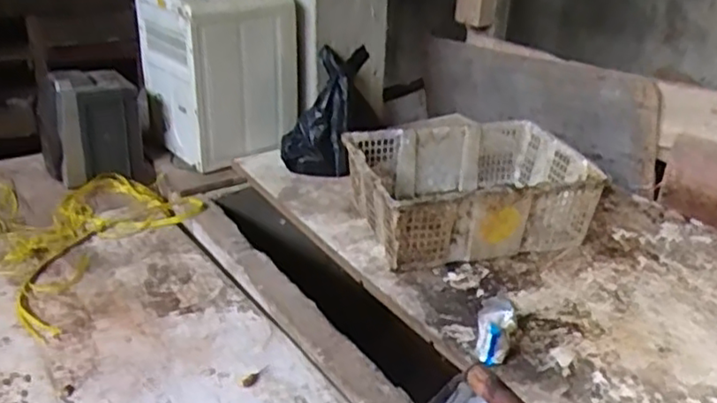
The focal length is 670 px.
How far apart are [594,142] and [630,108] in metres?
0.144

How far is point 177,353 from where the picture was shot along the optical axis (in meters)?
1.119

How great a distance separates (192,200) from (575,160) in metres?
0.893

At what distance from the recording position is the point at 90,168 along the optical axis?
180.9 cm

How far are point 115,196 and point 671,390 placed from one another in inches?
49.75

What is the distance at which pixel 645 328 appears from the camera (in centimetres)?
116.2

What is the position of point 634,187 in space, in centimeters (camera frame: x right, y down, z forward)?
(69.5, -3.4, 167.4)

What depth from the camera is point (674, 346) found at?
111.6cm

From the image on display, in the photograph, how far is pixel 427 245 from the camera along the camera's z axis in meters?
1.279

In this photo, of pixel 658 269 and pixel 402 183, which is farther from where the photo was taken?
pixel 402 183

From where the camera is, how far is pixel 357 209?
4.797ft

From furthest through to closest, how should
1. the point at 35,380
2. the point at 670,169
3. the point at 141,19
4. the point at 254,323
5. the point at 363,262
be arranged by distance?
the point at 141,19 > the point at 670,169 > the point at 363,262 > the point at 254,323 > the point at 35,380

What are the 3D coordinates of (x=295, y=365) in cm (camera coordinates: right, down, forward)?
(-10.3, 26.8, 109.0)

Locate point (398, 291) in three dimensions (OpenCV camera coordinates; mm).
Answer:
(76, 170, 1258)

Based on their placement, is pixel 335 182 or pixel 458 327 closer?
pixel 458 327

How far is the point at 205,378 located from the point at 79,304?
12.93 inches

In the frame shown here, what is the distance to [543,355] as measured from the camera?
108.4 centimetres

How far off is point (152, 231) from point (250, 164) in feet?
1.085

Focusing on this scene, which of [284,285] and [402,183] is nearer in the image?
[284,285]

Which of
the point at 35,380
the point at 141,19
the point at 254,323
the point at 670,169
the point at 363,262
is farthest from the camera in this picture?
the point at 141,19

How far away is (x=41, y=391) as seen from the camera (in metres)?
1.014

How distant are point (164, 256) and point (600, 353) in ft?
2.834

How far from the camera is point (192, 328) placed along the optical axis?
46.62 inches
